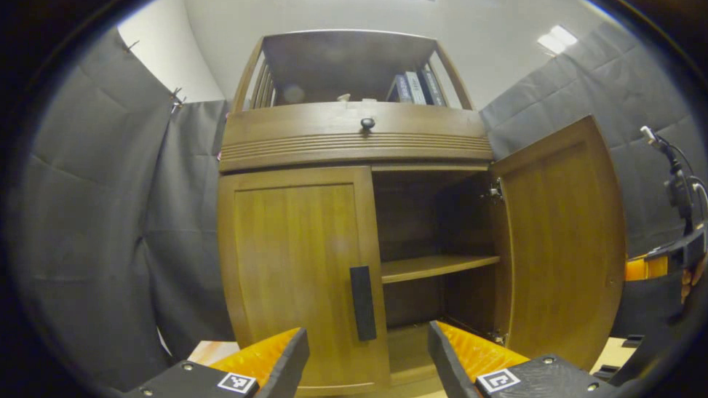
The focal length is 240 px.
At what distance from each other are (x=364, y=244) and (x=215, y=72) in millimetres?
2508

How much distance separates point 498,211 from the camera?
448 mm

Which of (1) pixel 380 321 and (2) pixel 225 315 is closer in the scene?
(1) pixel 380 321

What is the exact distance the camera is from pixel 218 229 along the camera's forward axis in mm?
371

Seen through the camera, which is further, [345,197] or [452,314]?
[452,314]

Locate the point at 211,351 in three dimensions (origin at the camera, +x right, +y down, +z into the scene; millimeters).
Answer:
(-453, 514, 465)

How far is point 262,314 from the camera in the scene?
350mm

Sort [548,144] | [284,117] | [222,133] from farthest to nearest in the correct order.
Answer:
1. [222,133]
2. [284,117]
3. [548,144]

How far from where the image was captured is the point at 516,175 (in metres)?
0.392

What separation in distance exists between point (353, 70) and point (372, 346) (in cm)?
104.6

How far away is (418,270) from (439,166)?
9.86 inches

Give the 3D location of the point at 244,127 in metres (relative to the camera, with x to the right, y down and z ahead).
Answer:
(-0.233, -0.176, 0.439)

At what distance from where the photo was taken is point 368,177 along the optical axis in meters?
0.437

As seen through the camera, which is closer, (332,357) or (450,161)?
(332,357)

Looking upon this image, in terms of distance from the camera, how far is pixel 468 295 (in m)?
0.576

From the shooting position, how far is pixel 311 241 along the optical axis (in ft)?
1.292

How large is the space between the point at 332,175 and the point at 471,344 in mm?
377

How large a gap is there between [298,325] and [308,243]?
0.176 m

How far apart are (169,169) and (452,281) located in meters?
1.338

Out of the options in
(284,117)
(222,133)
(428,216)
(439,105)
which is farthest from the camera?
(222,133)

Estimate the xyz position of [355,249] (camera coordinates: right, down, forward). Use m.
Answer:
(0.002, 0.102, 0.401)

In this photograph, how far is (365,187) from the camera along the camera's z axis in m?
0.432

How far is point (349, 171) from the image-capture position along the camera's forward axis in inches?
17.15
